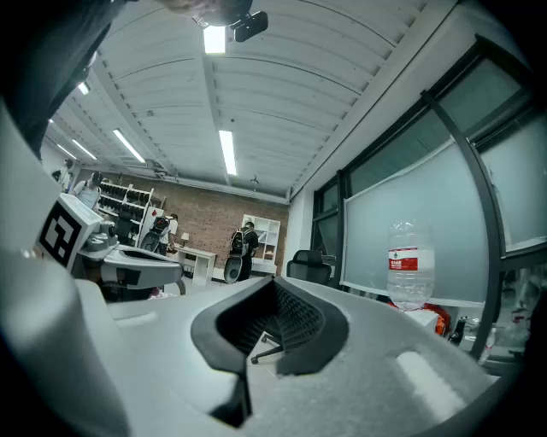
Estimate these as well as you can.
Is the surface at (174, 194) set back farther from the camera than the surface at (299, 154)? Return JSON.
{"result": true}

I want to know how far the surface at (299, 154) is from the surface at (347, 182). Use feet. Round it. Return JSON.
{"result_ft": 3}

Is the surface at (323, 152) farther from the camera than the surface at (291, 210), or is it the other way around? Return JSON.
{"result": "surface at (291, 210)"}

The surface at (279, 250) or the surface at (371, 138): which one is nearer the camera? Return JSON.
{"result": "surface at (371, 138)"}

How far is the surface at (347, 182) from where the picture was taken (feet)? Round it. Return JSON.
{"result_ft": 6}

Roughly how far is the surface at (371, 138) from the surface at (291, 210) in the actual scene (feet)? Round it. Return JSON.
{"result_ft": 8}

